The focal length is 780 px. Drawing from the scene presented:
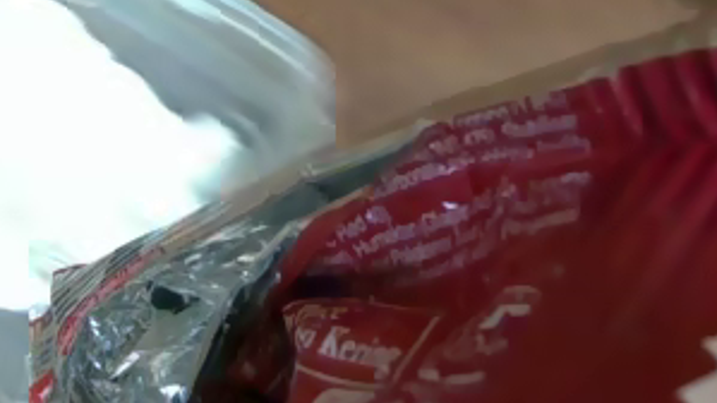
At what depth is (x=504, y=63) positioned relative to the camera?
36.4cm

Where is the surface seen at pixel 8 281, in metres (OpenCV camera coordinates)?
(-0.155, 0.035, 0.344)

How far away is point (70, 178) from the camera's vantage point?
1.152 ft

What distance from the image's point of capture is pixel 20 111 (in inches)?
14.01

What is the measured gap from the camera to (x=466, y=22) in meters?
0.37

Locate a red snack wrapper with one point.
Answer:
(528, 279)

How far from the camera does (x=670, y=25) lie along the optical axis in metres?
0.37

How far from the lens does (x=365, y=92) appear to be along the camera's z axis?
14.21 inches

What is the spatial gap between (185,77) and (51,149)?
7.0 centimetres

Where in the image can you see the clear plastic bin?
(169, 39)

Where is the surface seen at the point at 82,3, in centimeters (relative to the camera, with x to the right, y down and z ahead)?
(-13.3, -9.5, 36.5)

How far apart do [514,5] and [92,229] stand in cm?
22.2

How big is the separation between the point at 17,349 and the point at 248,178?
124mm

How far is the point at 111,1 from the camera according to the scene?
1.200 ft

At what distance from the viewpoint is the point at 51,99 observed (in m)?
0.36

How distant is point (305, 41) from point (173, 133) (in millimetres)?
75
